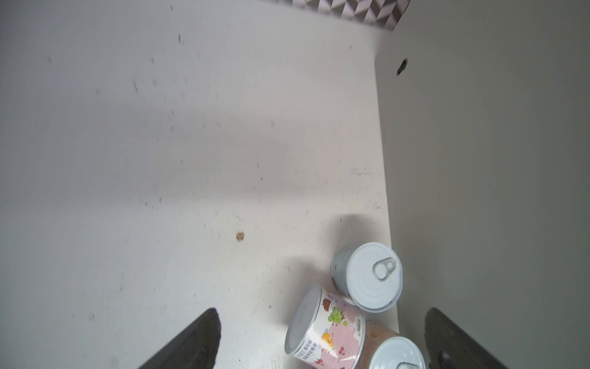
Sideways distance, fingertips to the pink-labelled can at 324,340 in metres? A rough figure will do.
right by 0.01 meters
Still short of the pink-labelled can at 324,340 after the jaws advance 0.13 meters straight ahead?
A) No B) Yes
A) No
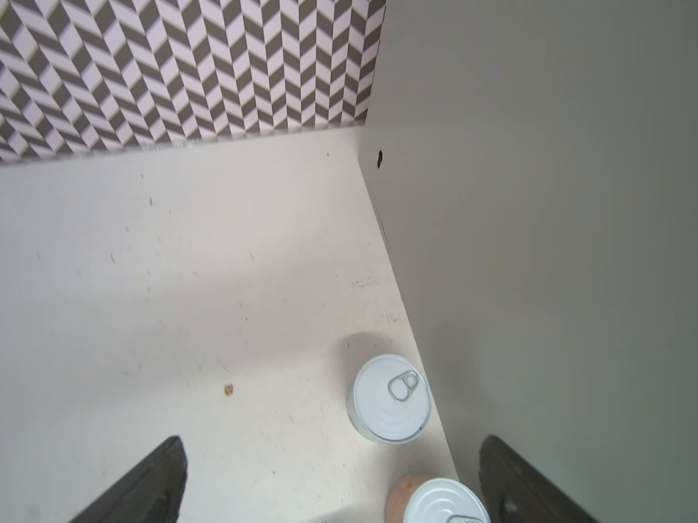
Sideways distance, fingertips to the can at 388,401?
A) right by 0.06 meters B) left by 0.06 meters
A) right by 0.06 meters
Still short of the can at 388,401 after the jaws advance 0.18 meters straight ahead?
A) No B) Yes
A) No
